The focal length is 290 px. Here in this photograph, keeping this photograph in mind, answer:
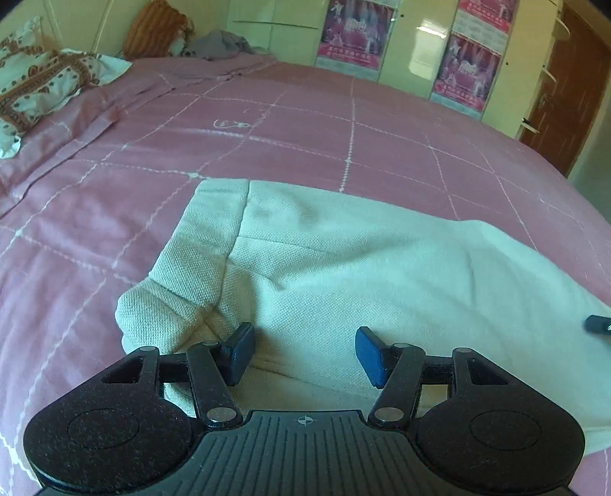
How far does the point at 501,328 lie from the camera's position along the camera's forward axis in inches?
7.30

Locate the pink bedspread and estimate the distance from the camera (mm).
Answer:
(306,126), 416 mm

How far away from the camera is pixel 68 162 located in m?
0.266

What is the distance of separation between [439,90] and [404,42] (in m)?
0.386

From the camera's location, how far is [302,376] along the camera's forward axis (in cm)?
13.5

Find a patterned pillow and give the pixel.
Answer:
[42,84]

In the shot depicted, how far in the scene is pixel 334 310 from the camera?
0.514ft

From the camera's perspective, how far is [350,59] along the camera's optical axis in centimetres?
139.7

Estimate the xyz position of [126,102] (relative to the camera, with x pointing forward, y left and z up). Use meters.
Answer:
(0.402, 0.337, 0.310)

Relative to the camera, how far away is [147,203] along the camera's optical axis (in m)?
0.225

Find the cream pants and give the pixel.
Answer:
(343,264)

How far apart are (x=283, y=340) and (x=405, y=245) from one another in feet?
0.387

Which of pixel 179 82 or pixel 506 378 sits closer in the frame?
pixel 506 378

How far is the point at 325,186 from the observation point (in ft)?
0.996

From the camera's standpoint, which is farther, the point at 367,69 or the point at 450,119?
the point at 367,69

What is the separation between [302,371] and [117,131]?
0.450m

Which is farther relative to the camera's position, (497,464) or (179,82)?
(179,82)

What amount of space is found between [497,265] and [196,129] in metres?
0.421

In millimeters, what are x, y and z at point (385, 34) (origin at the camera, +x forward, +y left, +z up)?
(1237, -483, 1370)

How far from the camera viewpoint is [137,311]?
11.5 centimetres
